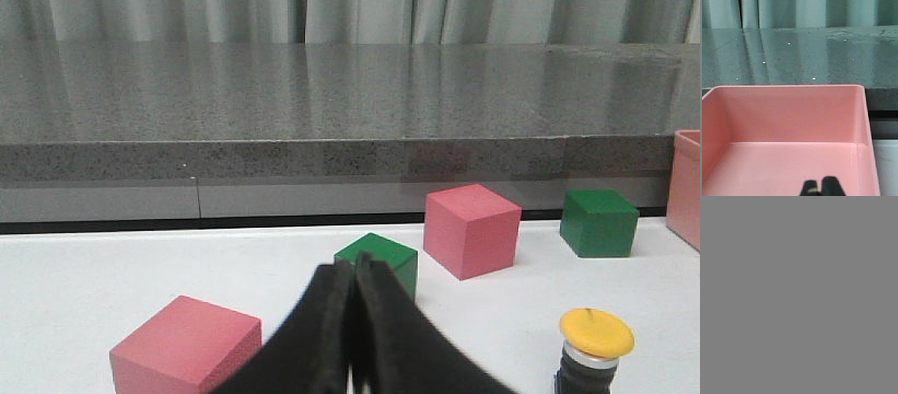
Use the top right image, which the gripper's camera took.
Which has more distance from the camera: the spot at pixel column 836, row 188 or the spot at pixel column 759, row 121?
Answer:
spot at pixel column 759, row 121
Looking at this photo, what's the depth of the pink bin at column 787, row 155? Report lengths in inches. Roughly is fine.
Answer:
20
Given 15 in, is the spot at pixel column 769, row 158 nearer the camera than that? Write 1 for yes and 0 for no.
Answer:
0
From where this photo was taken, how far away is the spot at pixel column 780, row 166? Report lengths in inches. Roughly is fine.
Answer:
19
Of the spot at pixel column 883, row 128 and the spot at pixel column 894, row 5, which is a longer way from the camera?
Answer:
spot at pixel column 894, row 5
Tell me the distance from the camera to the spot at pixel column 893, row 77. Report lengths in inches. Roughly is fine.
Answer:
22
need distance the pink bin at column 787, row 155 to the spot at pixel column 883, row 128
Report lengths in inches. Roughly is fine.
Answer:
7
